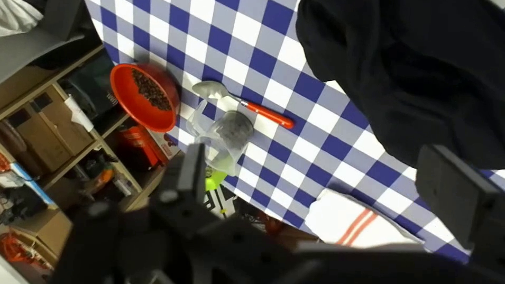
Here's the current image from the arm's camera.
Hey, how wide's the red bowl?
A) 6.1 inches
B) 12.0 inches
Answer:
A)
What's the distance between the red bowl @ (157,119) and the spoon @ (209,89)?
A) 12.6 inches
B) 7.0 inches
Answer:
B)
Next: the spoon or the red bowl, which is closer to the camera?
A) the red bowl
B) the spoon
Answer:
B)
